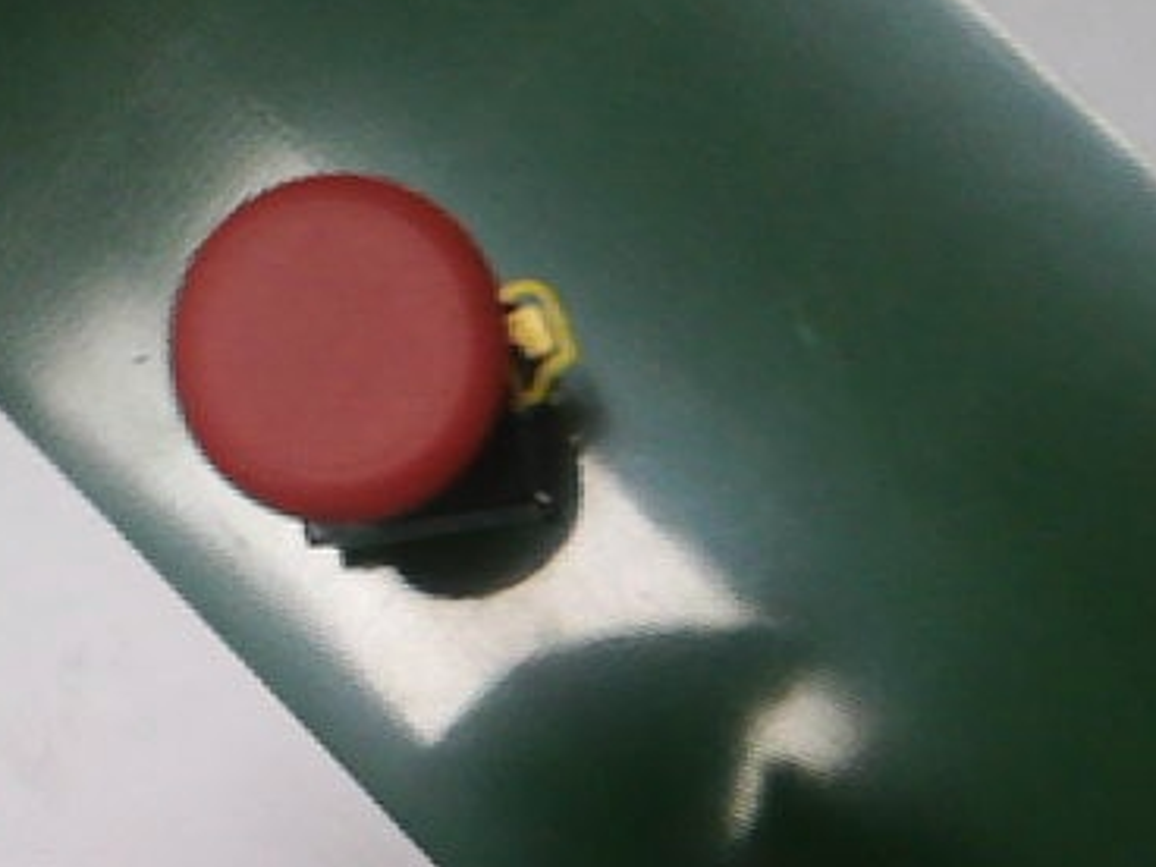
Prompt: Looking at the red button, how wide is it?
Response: 3.3 centimetres.

